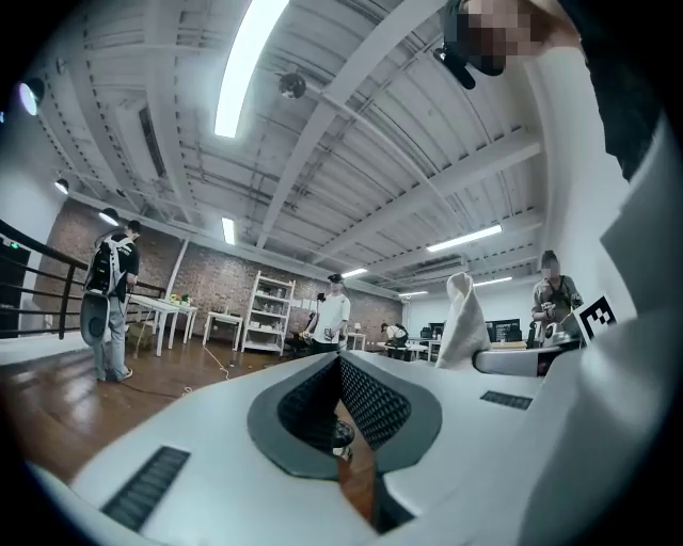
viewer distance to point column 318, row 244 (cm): 437.8
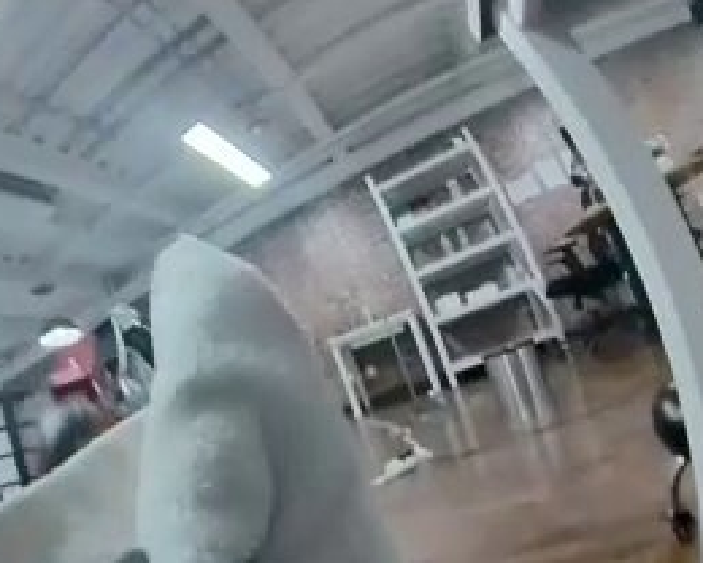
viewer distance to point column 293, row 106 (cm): 355.1
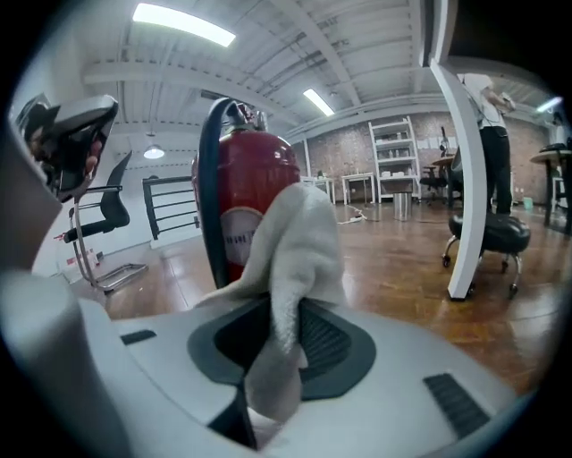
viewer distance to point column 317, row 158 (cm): 419.9
